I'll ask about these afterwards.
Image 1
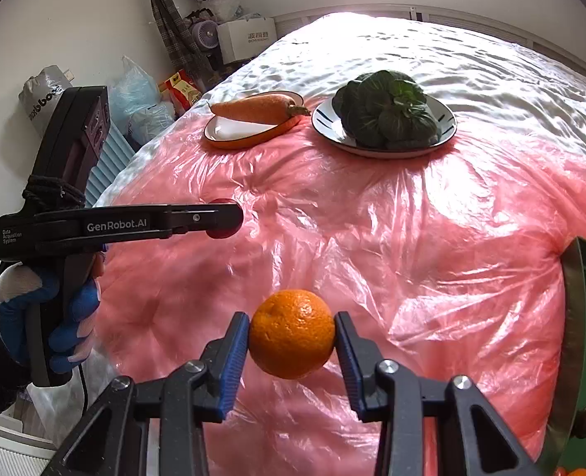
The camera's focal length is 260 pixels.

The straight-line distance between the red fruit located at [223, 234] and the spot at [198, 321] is 2.9 in.
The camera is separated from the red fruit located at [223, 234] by 7.5 in.
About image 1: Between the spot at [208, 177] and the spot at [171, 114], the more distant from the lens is the spot at [171, 114].
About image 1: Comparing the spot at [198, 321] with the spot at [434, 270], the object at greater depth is the spot at [198, 321].
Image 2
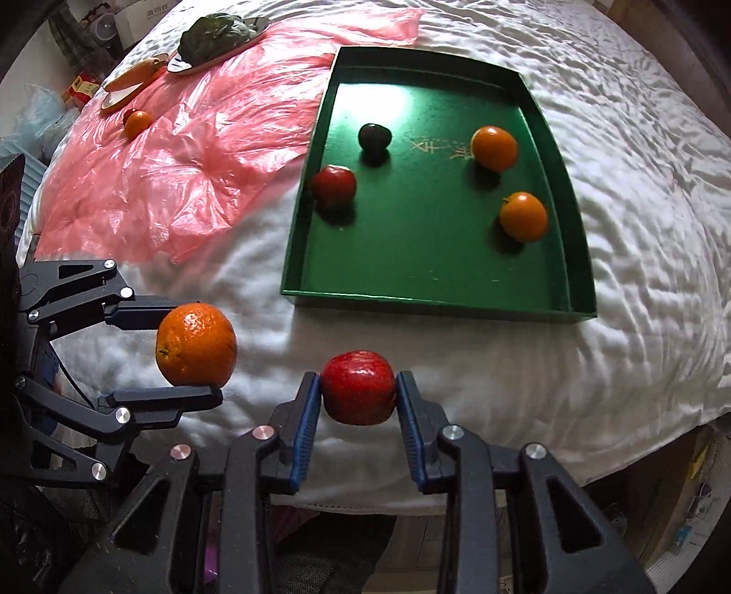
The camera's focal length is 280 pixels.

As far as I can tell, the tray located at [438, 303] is 6.2 in from the camera.
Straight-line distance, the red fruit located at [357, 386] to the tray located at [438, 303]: 3.0 in.
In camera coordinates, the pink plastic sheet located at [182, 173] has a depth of 8.2 in.
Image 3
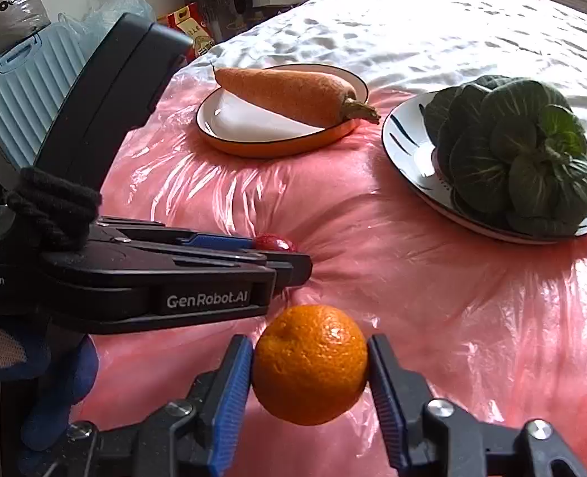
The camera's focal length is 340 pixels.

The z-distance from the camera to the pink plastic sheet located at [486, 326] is 5.8 in.
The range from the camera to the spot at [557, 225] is 6.2 in.
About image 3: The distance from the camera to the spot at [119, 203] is 10.1 in.
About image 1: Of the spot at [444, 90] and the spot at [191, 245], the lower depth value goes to the spot at [191, 245].
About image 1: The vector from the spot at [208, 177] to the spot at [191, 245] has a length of 4.6 in.
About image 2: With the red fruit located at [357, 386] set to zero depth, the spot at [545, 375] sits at 2.6 in.
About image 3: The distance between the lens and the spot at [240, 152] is 11.1 in.
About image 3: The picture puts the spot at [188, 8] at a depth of 52.7 in.
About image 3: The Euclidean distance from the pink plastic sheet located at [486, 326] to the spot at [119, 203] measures 10.8 in.
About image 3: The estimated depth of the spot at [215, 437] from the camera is 2.7 in.
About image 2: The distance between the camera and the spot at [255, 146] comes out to 7.9 in.
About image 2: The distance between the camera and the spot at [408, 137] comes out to 8.6 in.
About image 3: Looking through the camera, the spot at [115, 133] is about 3.6 in away.
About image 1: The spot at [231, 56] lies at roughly 58.5 in from the camera.
